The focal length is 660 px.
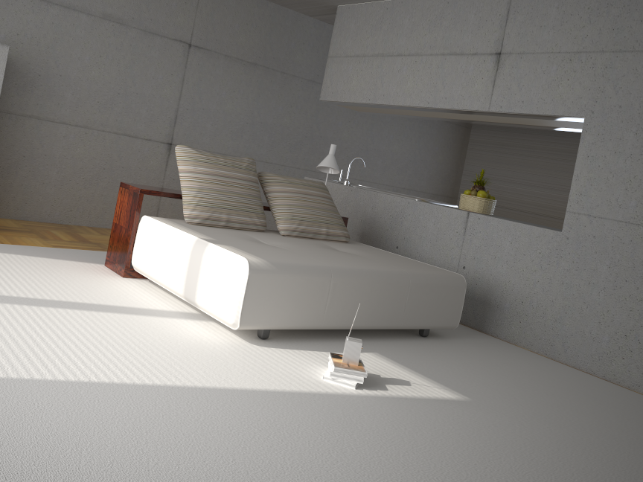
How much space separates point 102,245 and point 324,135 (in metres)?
3.91

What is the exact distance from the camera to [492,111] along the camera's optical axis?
19.9ft

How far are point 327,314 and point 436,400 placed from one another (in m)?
0.98

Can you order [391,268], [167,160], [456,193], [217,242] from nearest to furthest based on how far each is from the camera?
[217,242] → [391,268] → [167,160] → [456,193]

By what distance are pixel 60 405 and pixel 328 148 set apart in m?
7.02

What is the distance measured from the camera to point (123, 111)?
24.0 feet

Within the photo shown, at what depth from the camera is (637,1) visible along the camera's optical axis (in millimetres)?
5065

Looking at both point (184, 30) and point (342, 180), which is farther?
point (342, 180)

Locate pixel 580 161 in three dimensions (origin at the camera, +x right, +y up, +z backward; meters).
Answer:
(2.10, 0.65, -5.36)

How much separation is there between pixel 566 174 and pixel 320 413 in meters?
7.81

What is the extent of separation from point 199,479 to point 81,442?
0.46 m

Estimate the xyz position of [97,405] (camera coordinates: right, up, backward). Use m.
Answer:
(-0.93, -0.68, -2.78)

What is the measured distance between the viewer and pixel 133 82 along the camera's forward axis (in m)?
7.32

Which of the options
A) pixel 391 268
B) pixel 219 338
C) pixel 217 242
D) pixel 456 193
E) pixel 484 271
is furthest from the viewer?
pixel 456 193

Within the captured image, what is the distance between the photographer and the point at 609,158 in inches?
204

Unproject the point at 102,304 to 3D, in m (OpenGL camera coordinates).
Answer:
(-1.43, -0.41, -4.31)

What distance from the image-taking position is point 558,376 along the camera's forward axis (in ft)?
16.2

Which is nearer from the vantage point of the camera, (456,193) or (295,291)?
(295,291)

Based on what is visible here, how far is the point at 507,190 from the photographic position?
10632 millimetres

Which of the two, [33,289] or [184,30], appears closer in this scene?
[33,289]

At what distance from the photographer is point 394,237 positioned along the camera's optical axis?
22.4 feet

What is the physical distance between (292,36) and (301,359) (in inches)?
224

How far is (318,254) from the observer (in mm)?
4913
